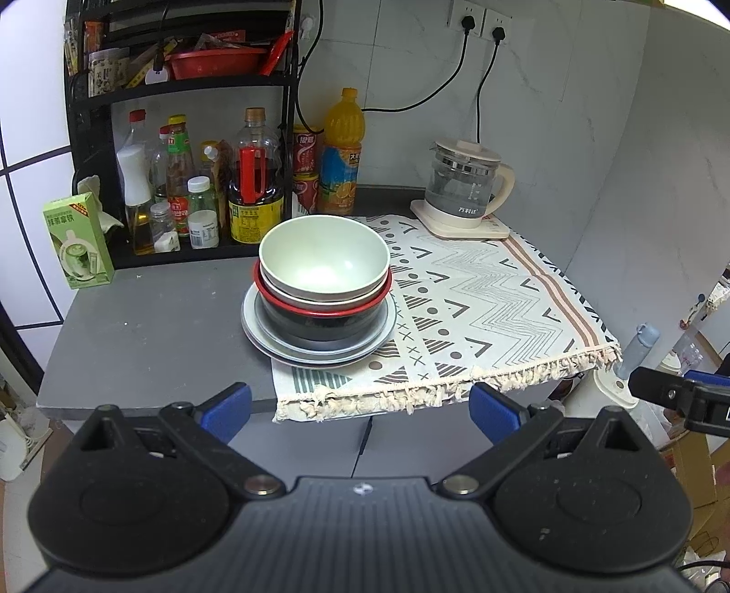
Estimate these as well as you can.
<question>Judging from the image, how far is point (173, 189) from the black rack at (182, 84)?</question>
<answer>My estimate is 187 mm.</answer>
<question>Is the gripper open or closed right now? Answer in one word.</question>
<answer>Open</answer>
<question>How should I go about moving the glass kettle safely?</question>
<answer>Lift it by its handle and keep it upright, in case there is hot water inside.</answer>
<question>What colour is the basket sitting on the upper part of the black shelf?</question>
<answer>Red</answer>
